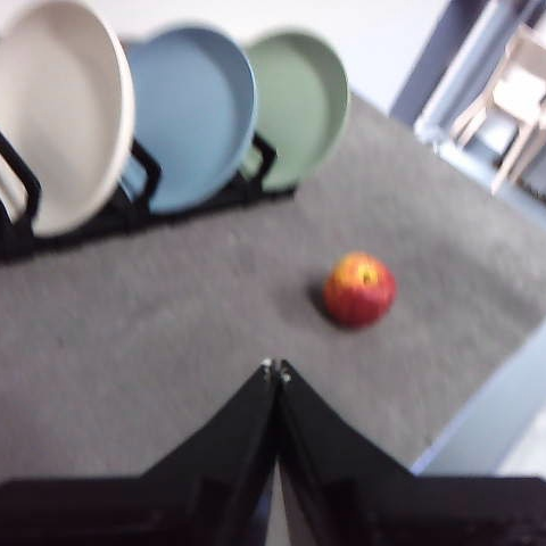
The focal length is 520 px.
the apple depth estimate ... 50.6 centimeters
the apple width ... 6.6 centimeters
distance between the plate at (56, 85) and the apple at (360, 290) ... 33.5 centimeters
